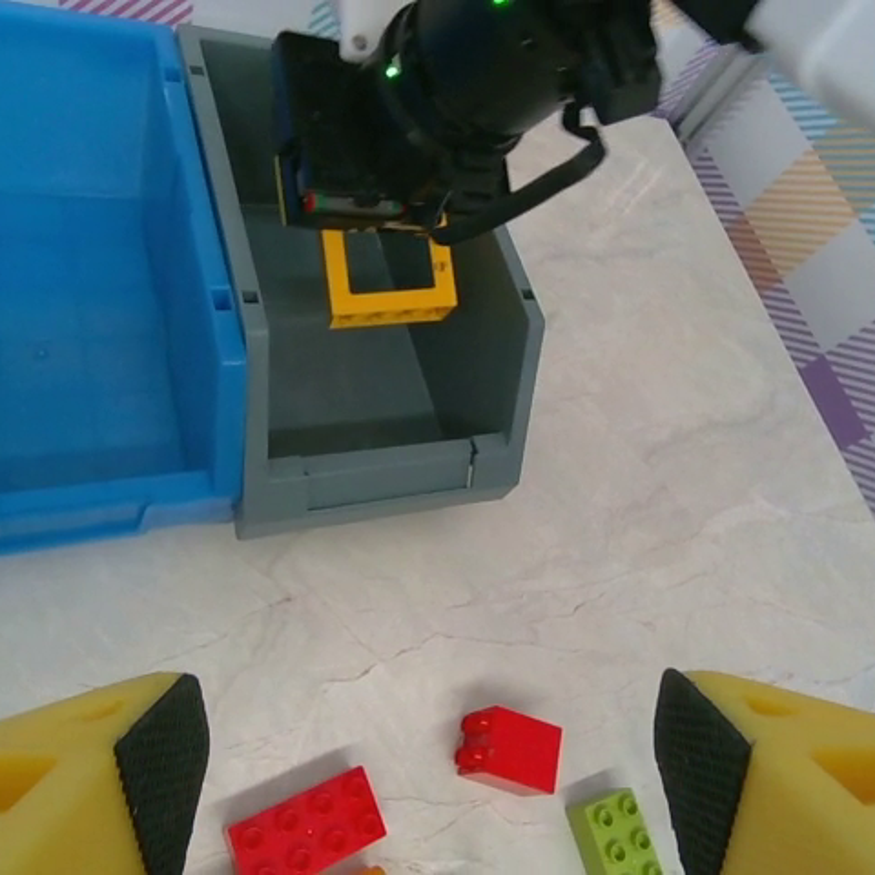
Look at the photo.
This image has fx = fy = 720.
Prompt: Sliding the blue container seen at <48, 350> straight sideways out of the frame, which way is the shorter trip, right or left?
Response: left

Prompt: To reach the green brick seen at <611, 837> from the image centre, should the gripper move towards or away from the image's right edge?
Response: towards

Prompt: Which way should the gripper move sideways to bump into the green brick seen at <611, 837>, left or right, from the camera's view?
Response: right

